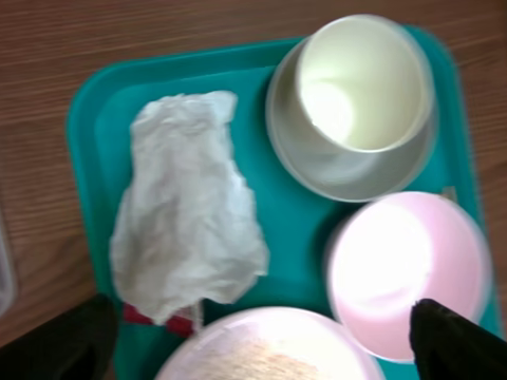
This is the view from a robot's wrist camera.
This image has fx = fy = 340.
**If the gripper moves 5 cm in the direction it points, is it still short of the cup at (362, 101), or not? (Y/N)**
Y

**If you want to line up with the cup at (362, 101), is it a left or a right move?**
Pretty sure it's right.

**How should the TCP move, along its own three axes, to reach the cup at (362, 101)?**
It's 5.7 cm to the right, 3.1 cm up and 13.2 cm forward in the gripper's frame.

